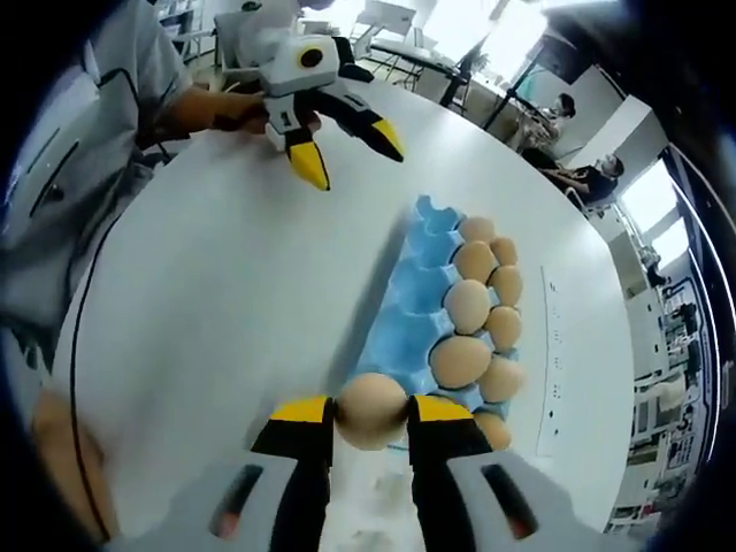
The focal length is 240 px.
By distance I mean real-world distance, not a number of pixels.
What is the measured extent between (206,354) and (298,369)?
0.250ft

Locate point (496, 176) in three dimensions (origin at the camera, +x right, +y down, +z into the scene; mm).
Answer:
(259, -227, 418)

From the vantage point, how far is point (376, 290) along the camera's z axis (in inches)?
8.70

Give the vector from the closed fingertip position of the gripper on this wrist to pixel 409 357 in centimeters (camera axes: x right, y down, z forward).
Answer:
(1.8, -0.2, 4.7)

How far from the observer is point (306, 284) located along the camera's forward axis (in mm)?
203

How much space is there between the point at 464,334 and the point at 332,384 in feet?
0.367

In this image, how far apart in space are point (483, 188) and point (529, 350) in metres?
0.281

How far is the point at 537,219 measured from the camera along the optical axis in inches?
16.02

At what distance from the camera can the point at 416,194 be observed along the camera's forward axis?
298 mm

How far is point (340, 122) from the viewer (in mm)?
227

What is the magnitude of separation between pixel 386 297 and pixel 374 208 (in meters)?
0.127

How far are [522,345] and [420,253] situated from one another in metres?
0.177

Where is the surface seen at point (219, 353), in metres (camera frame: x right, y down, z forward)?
(-0.118, 0.052, 0.156)

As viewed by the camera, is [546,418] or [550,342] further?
[550,342]

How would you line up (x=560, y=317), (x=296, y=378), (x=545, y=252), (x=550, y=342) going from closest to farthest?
(x=296, y=378)
(x=550, y=342)
(x=560, y=317)
(x=545, y=252)

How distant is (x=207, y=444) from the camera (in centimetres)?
12.2

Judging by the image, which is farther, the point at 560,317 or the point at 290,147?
the point at 560,317

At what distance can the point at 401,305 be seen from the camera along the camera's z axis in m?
0.187

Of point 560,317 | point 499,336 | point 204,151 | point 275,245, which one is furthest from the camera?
point 560,317

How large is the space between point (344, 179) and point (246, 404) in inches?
10.05

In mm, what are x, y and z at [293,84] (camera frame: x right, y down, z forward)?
(-82, -214, 182)

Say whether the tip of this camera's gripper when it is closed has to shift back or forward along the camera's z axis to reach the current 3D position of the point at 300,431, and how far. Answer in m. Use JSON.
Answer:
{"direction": "back", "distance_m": 0.053}

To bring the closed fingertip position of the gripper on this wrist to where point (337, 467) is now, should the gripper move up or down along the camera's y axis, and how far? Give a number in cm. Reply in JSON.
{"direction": "down", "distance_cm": 6.1}

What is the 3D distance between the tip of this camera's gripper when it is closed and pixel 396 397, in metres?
0.023

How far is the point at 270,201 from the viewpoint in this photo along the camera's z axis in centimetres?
22.7

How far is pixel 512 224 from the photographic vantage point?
13.91 inches

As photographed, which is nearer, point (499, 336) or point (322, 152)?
point (499, 336)
